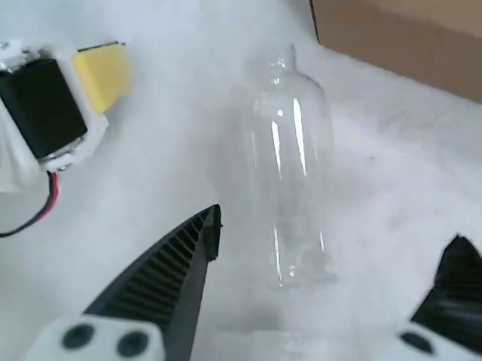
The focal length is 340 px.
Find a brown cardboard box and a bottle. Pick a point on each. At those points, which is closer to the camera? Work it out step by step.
Brown cardboard box: at (427, 40), depth: about 15.4 cm
Bottle: at (288, 141), depth: about 20.0 cm
Depths: 15.4 < 20.0
Closer to the camera: brown cardboard box
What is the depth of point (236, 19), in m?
0.236
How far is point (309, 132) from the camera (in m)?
0.198
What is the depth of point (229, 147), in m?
0.210
